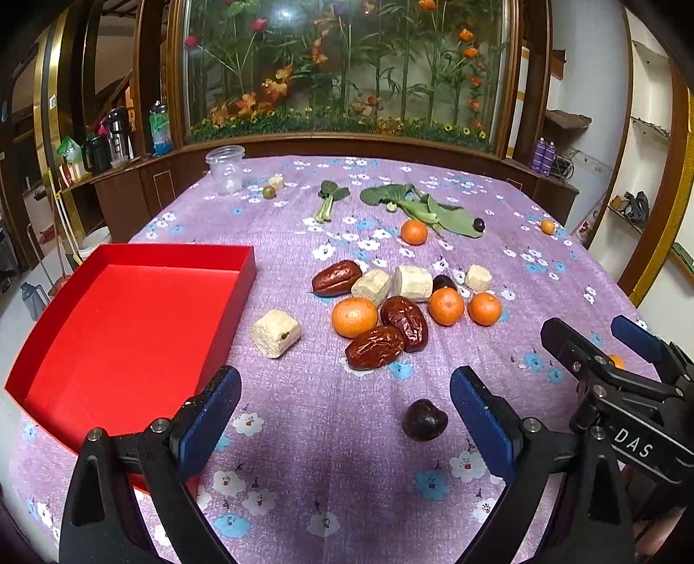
I'd like the distance from the camera to the cup seen at (226,169). A rough figure will do.
Around 42 cm.

Does the tray seen at (129,329) or the spot at pixel (397,450) sit farther from the camera?
The tray seen at (129,329).

Is it the table seen at (329,434) or the cube seen at (276,332) that's closer to the camera?
The table.

